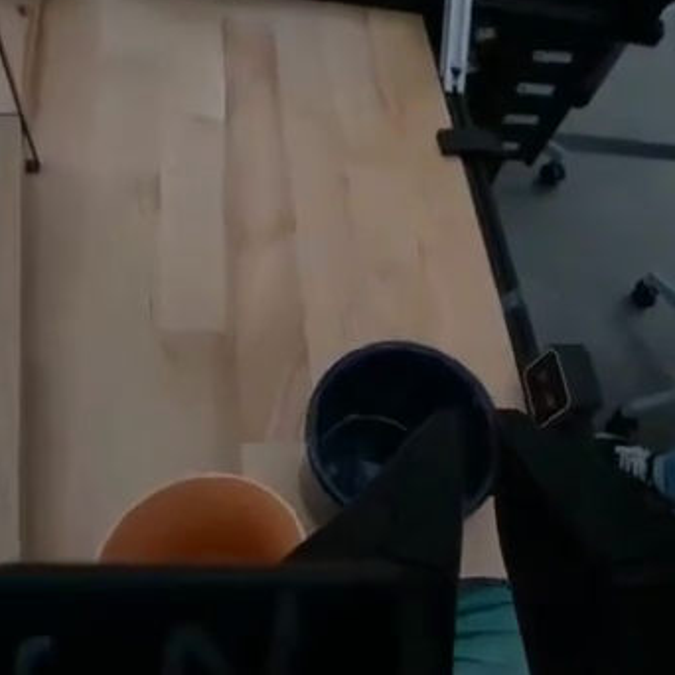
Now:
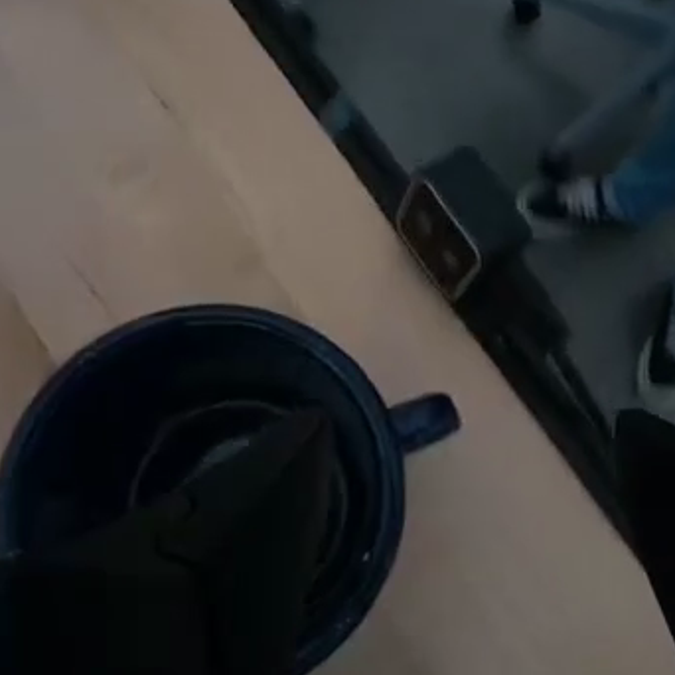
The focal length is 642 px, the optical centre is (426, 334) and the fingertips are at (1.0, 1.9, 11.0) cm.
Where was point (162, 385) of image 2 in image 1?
[379, 390]
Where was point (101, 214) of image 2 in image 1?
[365, 292]
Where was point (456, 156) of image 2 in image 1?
[578, 352]
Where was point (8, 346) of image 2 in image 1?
[287, 344]
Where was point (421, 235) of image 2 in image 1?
[538, 381]
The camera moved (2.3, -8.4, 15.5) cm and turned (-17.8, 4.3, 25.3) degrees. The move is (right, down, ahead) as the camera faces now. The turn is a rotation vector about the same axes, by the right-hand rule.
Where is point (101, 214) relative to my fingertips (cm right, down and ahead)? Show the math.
In image 1: (365, 292)
Lens distortion: small
Corrected for the turn = (365, 292) rotated by (17.8, -4.3, -25.3) degrees = (253, 131)
Parallax in x = 253 − 101 = 152 px
Pixels from centre = 253 − 426 = -173 px
Depth = (focal length × move right − pixels from centre × move ahead) ÷ parallax = (642 × 2.3 − (-173) × 15.5) ÷ 152 = (1476.6 − (-2681.5)) ÷ 152 = 4158.1 ÷ 152 = 27.4 cm
Right of the camera ≈ -14.0 cm
Down from the camera ≈ -5.2 cm
Offset = (right, down, depth) − fingertips = (-14.0, -5.2, 27.4) − (1.0, 1.9, 11.0) = (-15.0, -7.1, 16.4) cm
If I closed now, would that point be between the fingertips? no
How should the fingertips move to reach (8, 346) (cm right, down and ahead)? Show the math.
In image 1: (287, 344)
Lens distortion: small
Corrected for the turn = (287, 344) rotated by (17.8, -4.3, -25.3) degrees = (206, 218)
Parallax in x = 206 − 8 = 198 px
Pixels from centre = 206 − 426 = -220 px
Depth = (focal length × move right − pixels from centre × move ahead) ÷ parallax = (642 × 2.3 − (-220) × 15.5) ÷ 198 = (1476.6 − (-3410)) ÷ 198 = 4886.6 ÷ 198 = 24.7 cm
Right of the camera ≈ -16.3 cm
Down from the camera ≈ 0.5 cm
Offset = (right, down, depth) − fingertips = (-16.3, 0.5, 24.7) − (1.0, 1.9, 11.0) = (-17.3, -1.4, 13.7) cm
If I closed now, would that point be between the fingertips? no
